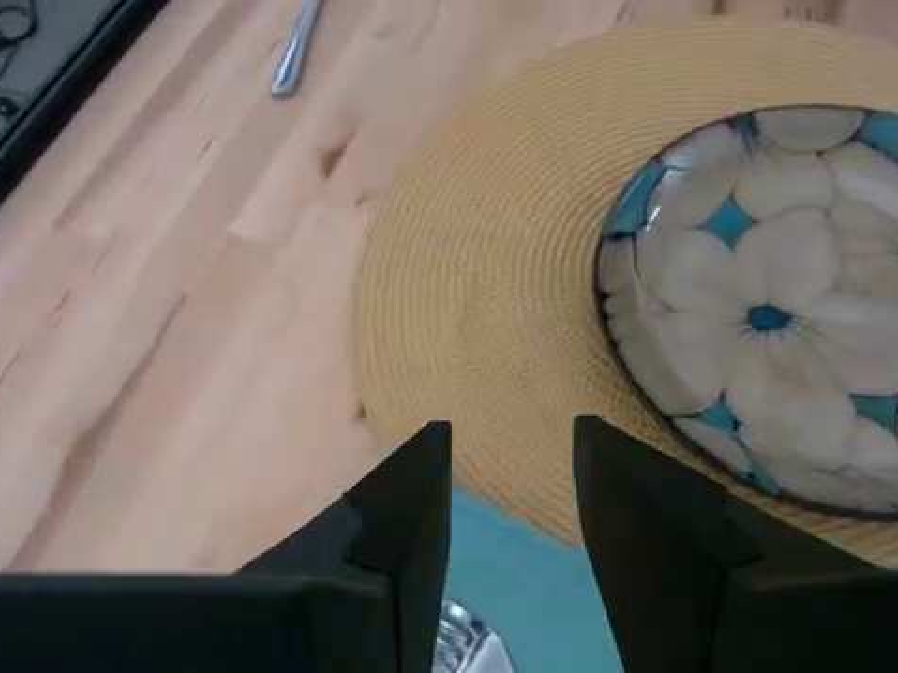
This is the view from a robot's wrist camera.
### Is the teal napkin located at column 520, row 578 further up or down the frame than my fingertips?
down

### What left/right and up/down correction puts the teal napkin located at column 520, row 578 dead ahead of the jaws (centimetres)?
right: 1.6cm, down: 12.4cm

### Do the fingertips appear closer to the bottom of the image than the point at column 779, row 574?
no

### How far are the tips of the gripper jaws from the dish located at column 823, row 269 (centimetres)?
roughly 25.9cm

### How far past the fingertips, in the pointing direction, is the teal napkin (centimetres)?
roughly 10.8cm

